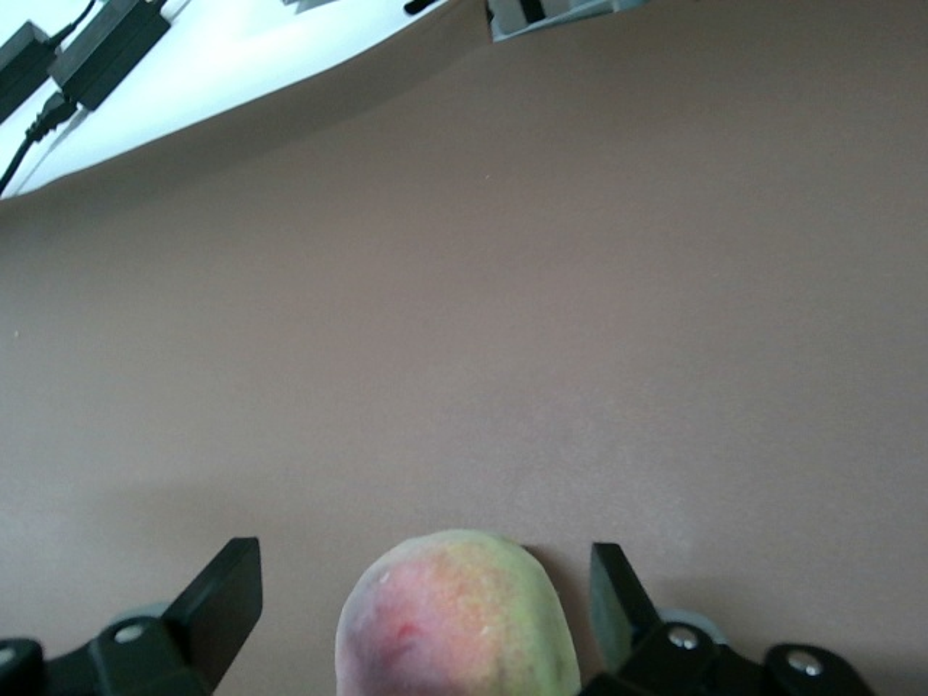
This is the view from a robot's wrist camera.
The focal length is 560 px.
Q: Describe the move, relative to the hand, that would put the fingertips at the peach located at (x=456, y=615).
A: right by 0.3 inches, then down by 0.5 inches, then back by 0.5 inches
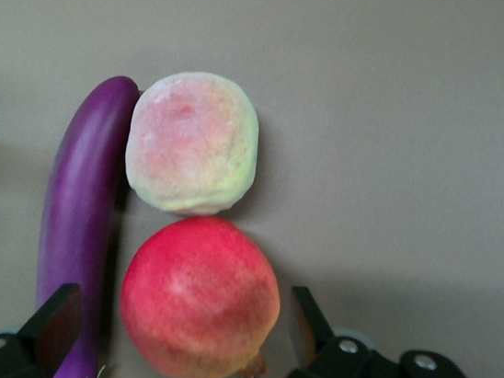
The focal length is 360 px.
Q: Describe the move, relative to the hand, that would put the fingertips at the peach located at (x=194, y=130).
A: right by 0.1 inches, then up by 2.9 inches, then forward by 0.6 inches
